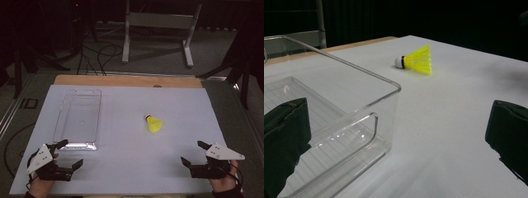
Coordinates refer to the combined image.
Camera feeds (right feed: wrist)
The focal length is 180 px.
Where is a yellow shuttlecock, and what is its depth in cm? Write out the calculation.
Pixel: (416, 60)
Edge pixels: (395, 59), (431, 59)
Apparent span = 431 − 395 = 36 px
Real span ≈ 7.8 cm
Distance = focal length × real span / apparent span = 180 × 7.8 / 36 = 39.0 cm
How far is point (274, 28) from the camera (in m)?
1.695
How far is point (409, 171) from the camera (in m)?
0.182
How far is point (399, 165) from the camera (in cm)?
18.7
